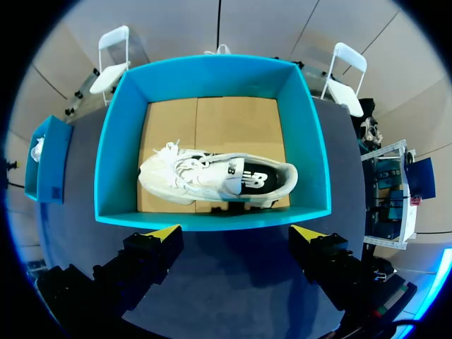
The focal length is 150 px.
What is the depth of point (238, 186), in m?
0.20
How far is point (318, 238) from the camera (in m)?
0.07
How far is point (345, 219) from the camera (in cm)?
33.7
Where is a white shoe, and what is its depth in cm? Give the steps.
Pixel: (215, 177)
Opposite edges: (213, 201), (222, 153)
Apparent size = √((222 - 213)² + (201 - 153)²) = 49 px
Actual size ≈ 7.4 cm
Distance from the camera = focal length · actual size / apparent size = 150 · 7.4 / 49 = 22.7 cm
